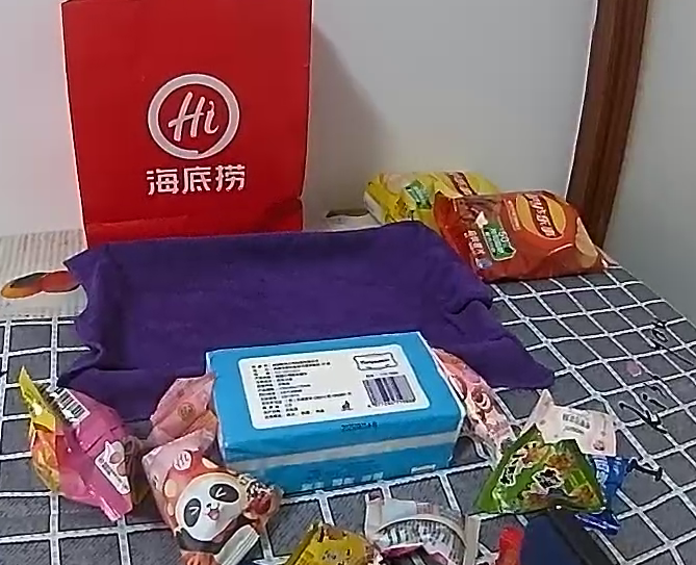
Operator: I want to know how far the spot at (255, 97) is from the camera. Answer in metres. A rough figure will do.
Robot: 0.58
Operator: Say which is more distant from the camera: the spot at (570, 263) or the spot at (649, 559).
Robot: spot at (570, 263)
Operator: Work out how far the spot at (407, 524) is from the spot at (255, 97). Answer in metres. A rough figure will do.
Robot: 0.41
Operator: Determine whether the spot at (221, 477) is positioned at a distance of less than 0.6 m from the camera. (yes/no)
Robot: yes
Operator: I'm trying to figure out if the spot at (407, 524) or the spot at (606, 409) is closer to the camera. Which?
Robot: spot at (407, 524)
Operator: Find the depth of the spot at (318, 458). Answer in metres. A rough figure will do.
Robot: 0.39
